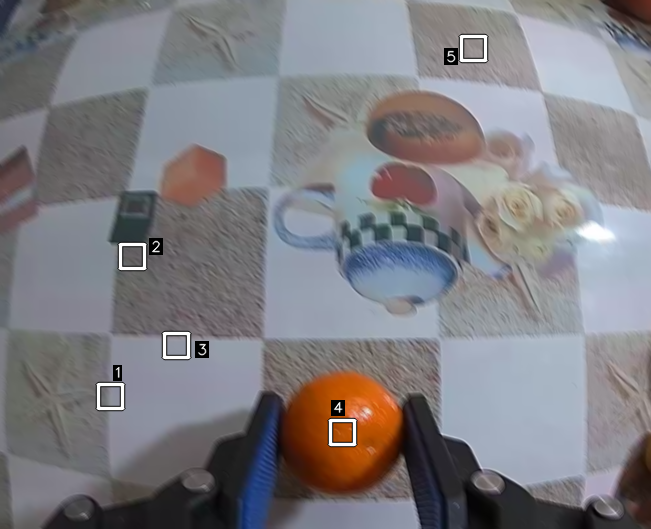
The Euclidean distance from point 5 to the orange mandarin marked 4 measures 0.196 metres.
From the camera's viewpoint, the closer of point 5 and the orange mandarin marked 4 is the orange mandarin marked 4.
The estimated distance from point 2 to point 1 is 0.059 metres.
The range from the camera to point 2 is 0.161 metres.
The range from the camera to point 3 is 0.151 metres.
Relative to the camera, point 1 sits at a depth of 0.145 metres.
